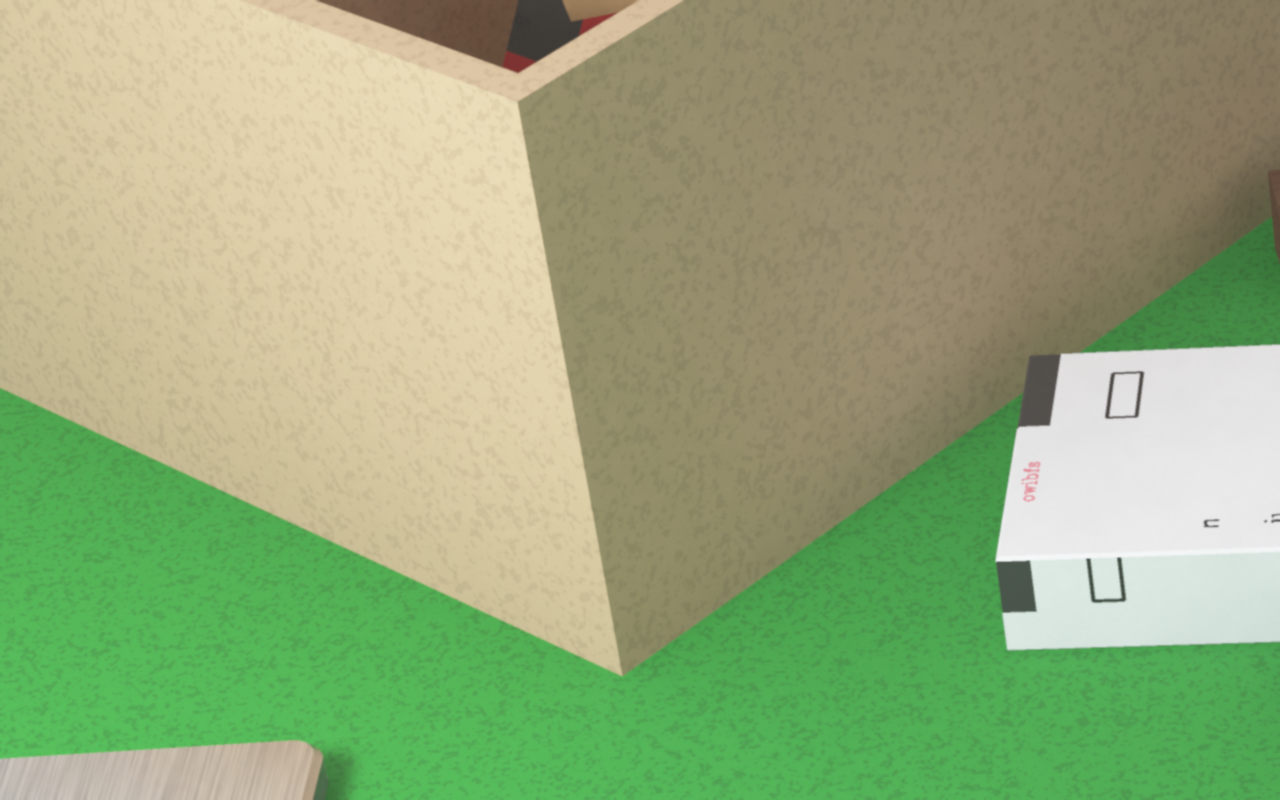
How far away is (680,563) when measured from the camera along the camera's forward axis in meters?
1.308

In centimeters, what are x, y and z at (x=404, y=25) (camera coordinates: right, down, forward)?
(-7.1, -11.3, 153.5)

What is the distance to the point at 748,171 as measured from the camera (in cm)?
128.2

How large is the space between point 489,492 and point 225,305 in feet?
0.330

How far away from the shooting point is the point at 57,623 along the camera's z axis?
136.4 centimetres

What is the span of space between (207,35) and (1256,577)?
0.300 m

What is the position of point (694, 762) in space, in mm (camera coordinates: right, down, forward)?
(14, 90, 1268)

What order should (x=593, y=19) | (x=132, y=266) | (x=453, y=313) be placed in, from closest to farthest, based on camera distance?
(x=453, y=313)
(x=132, y=266)
(x=593, y=19)

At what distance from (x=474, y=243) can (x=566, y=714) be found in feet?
0.414

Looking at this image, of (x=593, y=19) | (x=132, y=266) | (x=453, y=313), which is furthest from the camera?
(x=593, y=19)

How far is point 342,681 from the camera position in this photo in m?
1.321

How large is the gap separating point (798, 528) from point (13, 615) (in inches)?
8.45

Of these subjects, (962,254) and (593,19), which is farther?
(593,19)

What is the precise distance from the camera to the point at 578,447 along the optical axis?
1268mm

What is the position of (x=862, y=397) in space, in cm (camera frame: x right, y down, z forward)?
(5.9, -0.1, 134.1)

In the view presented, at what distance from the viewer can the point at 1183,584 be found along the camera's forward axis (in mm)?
1269

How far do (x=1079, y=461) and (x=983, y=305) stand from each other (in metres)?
0.077

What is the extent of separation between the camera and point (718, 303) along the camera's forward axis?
1.288m

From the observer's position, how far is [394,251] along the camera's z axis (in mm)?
1285

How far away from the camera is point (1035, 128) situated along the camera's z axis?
136.0 centimetres

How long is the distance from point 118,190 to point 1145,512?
0.295m

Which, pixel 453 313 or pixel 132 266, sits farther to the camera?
pixel 132 266
